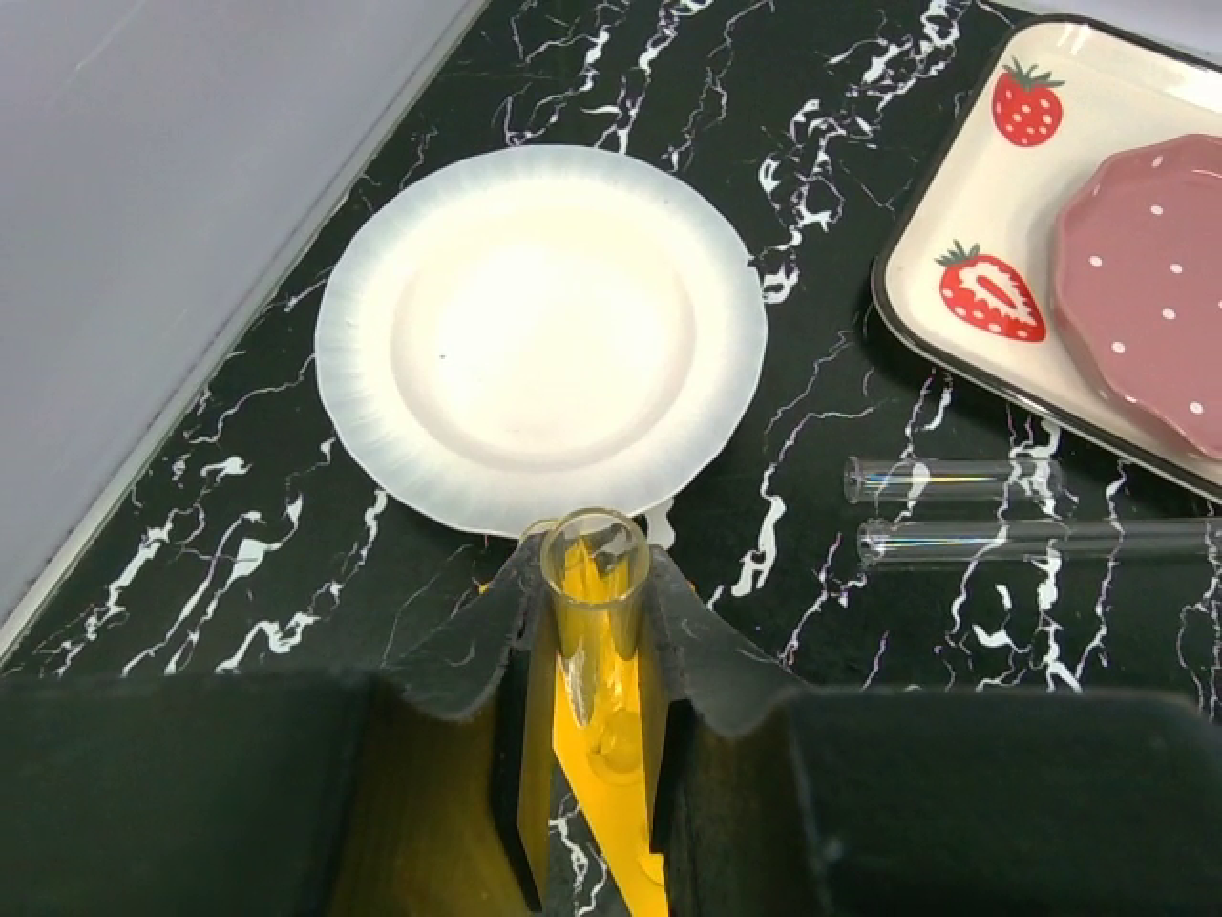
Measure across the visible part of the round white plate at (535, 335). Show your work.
Actual size ≈ 20.6 cm
Edge pixels: (317, 378), (760, 297)
Apparent size = √((760 - 317)² + (378 - 297)²) = 450 px
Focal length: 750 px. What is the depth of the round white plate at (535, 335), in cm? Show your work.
Distance from the camera = focal length × actual size / apparent size = 750 × 20.6 / 450 = 34.3 cm
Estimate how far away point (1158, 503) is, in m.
0.35
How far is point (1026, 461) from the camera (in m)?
0.35
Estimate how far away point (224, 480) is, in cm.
36.0
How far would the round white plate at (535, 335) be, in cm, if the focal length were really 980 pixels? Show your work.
Distance from the camera = focal length × actual size / apparent size = 980 × 20.6 / 450 = 44.9 cm
